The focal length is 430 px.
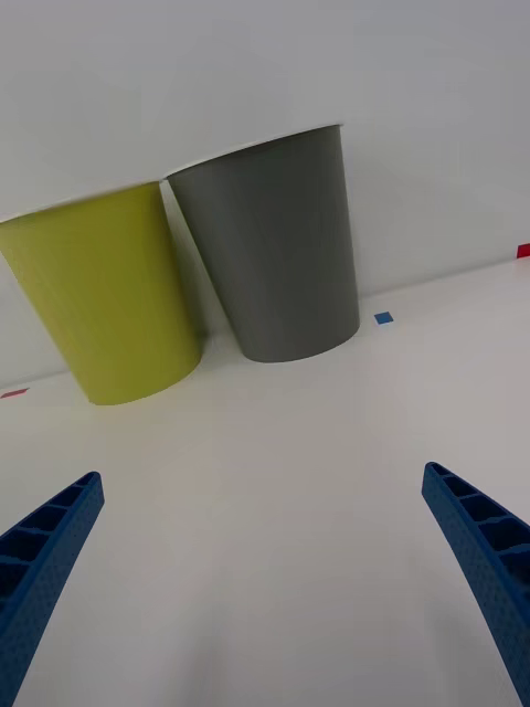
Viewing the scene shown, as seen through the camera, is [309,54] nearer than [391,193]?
Yes

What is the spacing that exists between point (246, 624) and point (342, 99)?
1.859 ft

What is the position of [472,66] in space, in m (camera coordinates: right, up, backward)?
(0.254, 0.351, -0.522)

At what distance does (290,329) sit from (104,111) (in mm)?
369

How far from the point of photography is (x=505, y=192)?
0.587 metres

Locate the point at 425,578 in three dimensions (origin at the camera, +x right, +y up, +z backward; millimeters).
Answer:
(80, -110, -212)

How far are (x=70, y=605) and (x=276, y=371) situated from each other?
295mm

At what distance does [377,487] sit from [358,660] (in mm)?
108

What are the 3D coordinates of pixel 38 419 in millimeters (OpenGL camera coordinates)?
(-287, -83, -549)

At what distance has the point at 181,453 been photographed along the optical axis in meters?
0.380

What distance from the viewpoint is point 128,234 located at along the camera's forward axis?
45.8 cm

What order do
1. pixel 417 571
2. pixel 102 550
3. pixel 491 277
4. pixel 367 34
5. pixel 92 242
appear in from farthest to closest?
1. pixel 491 277
2. pixel 367 34
3. pixel 92 242
4. pixel 102 550
5. pixel 417 571

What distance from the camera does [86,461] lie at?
1.356 feet

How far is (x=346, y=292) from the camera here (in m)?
0.500

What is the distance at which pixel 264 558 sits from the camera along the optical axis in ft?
0.819

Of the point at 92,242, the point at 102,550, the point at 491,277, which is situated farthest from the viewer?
the point at 491,277

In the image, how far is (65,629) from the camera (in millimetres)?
240

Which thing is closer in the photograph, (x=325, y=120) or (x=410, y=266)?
(x=325, y=120)

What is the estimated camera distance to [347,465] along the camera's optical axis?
305mm

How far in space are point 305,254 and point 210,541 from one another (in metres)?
0.297

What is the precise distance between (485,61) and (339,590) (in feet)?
1.998

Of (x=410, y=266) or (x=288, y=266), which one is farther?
(x=410, y=266)

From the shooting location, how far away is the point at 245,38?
20.02 inches
